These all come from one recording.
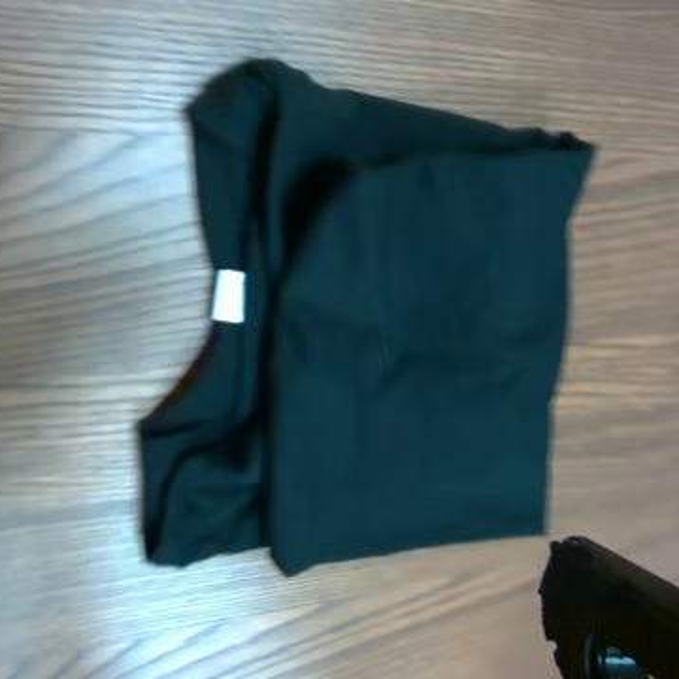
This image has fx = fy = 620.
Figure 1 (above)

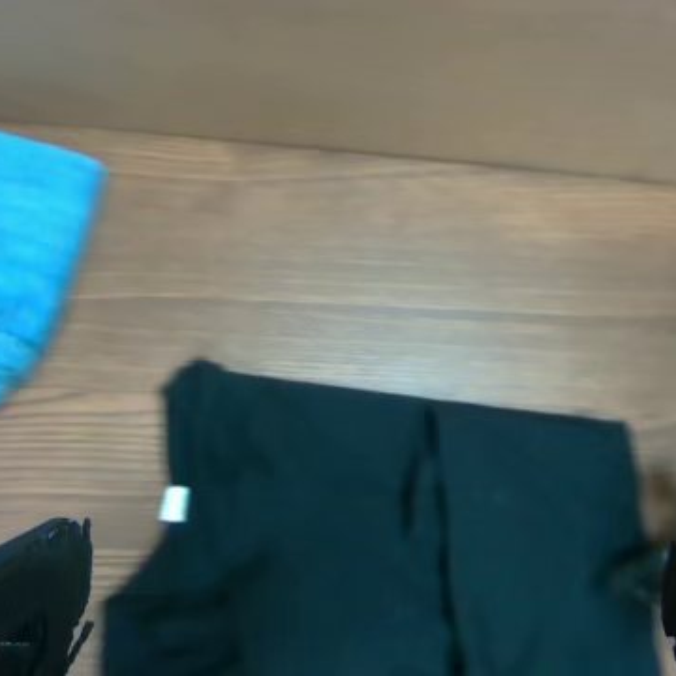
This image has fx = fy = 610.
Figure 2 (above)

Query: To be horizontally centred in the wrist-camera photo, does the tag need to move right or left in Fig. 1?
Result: Right
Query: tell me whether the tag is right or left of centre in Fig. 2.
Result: Left
